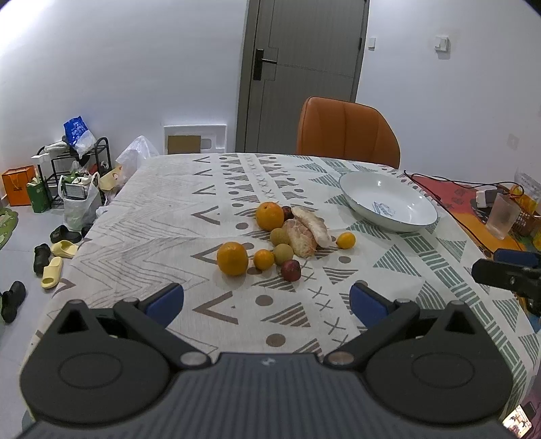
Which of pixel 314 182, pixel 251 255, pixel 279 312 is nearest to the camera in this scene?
pixel 279 312

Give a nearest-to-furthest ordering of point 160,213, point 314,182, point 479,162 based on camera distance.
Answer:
point 160,213 < point 314,182 < point 479,162

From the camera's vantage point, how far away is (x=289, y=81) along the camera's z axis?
158.7 cm

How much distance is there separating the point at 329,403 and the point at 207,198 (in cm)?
40.3

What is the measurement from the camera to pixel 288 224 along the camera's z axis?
1.189 feet

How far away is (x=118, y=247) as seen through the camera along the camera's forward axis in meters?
0.294

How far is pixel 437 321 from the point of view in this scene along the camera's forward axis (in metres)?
0.066

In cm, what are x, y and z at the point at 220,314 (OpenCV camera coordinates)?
(-4.7, 8.9, 23.7)

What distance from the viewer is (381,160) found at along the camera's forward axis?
3.061 feet

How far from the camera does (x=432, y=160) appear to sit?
3.493 feet

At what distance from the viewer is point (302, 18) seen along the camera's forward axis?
4.301ft

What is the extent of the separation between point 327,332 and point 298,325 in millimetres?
30

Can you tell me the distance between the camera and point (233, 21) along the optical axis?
1271 millimetres

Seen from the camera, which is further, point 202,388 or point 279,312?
point 279,312

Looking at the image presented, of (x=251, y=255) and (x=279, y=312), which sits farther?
(x=251, y=255)

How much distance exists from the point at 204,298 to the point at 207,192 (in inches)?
9.23

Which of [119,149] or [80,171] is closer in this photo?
[80,171]

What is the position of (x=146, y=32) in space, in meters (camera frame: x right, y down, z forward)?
(-0.831, -1.319, 1.182)

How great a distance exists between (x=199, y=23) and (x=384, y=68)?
1.278m

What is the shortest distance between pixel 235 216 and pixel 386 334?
0.330m

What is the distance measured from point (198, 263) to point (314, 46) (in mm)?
1814

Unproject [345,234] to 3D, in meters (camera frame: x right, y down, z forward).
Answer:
(0.111, 0.013, 0.348)

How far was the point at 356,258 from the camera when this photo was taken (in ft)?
1.095
